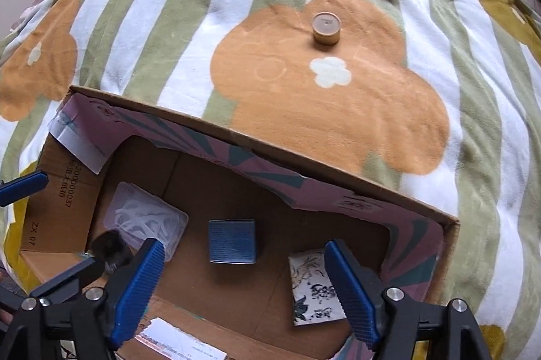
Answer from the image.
the blue box aperture needed = 1.5 inches
camera depth of the blanket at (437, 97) = 7.8 inches
